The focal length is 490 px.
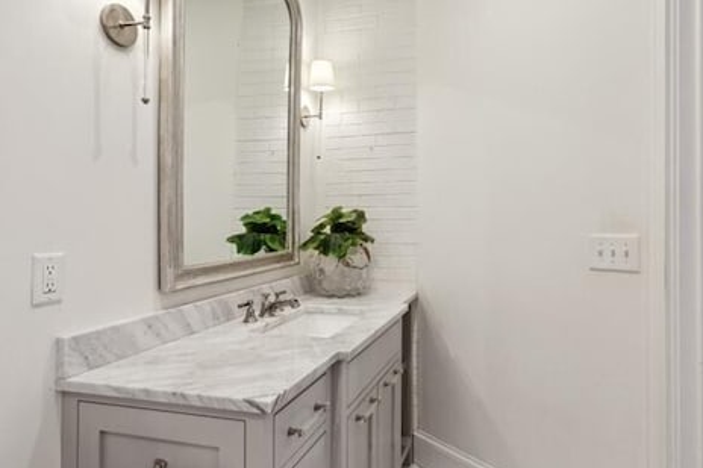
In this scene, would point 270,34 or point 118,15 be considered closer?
point 118,15

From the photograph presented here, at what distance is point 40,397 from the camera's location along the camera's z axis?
1.16 metres

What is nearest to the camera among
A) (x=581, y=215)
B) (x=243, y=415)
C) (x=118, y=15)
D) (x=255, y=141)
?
(x=243, y=415)

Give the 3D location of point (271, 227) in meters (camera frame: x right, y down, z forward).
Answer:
(-0.35, -0.03, 2.18)

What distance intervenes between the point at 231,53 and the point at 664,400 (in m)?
1.88

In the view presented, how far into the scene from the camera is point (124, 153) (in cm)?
138

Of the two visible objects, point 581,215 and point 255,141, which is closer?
point 581,215

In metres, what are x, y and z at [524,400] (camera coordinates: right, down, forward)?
(0.70, 0.67, 1.93)

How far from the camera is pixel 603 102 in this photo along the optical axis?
1.61m

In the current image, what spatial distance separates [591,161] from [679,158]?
0.36 meters

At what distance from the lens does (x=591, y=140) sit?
1.65m

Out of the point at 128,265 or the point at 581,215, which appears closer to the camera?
the point at 128,265

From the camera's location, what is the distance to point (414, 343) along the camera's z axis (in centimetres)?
245

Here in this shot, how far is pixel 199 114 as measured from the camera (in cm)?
167

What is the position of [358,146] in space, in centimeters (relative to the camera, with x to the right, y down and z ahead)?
(4, -47, 259)

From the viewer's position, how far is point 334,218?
92.9 inches

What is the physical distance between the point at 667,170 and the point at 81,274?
5.27ft

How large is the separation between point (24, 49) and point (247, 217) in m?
0.99

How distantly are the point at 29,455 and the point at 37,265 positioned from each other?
0.42 m

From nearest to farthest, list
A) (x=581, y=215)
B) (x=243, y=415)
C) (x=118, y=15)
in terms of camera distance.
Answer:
1. (x=243, y=415)
2. (x=118, y=15)
3. (x=581, y=215)

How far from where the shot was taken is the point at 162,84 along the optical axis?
149cm

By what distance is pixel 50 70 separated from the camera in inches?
45.8

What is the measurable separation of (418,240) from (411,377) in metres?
0.70
